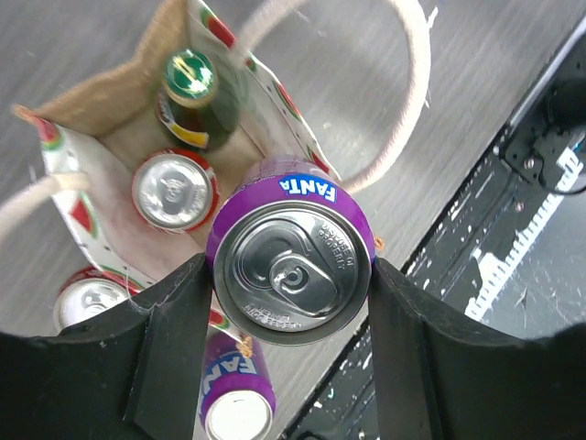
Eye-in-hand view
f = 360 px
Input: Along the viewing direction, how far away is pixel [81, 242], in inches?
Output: Approx. 8.6 inches
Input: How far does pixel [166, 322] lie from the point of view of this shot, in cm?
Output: Approx. 9.0 centimeters
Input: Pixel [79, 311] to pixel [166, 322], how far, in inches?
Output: Approx. 8.1 inches
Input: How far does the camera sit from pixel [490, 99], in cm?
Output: Approx. 43.3 centimeters
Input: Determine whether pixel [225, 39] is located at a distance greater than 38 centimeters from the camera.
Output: No
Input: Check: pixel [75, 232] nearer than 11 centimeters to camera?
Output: No
